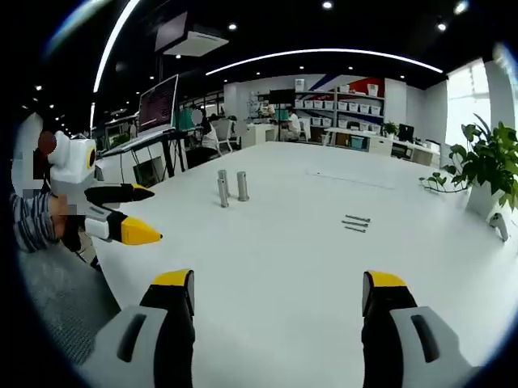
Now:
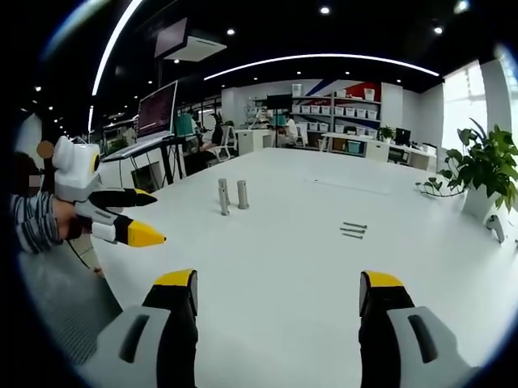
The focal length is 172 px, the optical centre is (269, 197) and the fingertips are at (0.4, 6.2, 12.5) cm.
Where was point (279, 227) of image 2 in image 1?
[279, 220]
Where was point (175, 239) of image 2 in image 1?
[173, 235]
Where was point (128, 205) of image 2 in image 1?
[125, 201]
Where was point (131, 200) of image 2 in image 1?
[128, 195]
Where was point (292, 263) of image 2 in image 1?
[292, 257]
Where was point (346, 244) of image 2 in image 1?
[348, 238]
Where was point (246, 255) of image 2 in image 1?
[245, 248]
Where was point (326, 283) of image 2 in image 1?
[327, 278]
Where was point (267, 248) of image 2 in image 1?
[267, 241]
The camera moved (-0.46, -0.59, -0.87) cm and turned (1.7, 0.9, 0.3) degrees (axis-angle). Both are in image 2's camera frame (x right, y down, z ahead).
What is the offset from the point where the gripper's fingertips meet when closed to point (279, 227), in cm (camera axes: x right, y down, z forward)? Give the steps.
In image 1: (279, 220)
Lens distortion: small
Without the rotation = (279, 220) rotated by (-1.7, -0.9, -0.3) degrees = (276, 225)
Disparity in x = 276 - 279 = -3 px, too small to triangulate
Depth ~ 32.3 cm
Right of the camera = (x - centre x) * depth / focal length = (279 - 269) * 32.3 / 172 = 1.9 cm
Down from the camera = (y - centre y) * depth / focal length = (227 - 197) * 32.3 / 172 = 5.6 cm
Offset = (right, down, depth) - fingertips = (1.9, 5.6, 32.3) - (0.4, 6.2, 12.5) = (1.5, -0.6, 19.8) cm
Is that point where the fingertips would close? no
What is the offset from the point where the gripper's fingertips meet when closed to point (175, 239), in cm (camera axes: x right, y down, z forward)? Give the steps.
In image 1: (173, 235)
Lens distortion: too large to triangulate
Depth ~ 28.3 cm
Right of the camera ~ -17.8 cm
Down from the camera ~ 7.9 cm
Offset = (right, down, depth) - fingertips = (-17.8, 7.9, 28.3) - (0.4, 6.2, 12.5) = (-18.2, 1.7, 15.8) cm
Is that point where the fingertips would close? no
